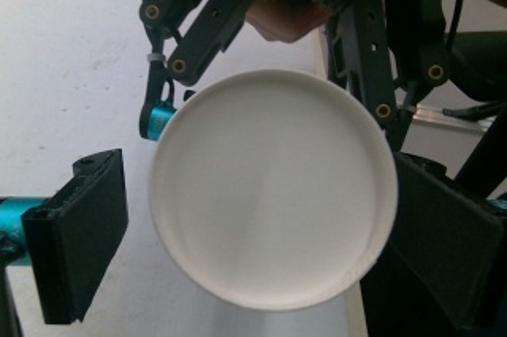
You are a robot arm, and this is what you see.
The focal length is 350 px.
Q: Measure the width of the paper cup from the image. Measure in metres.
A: 0.058 metres
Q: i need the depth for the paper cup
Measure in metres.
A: 0.084 metres
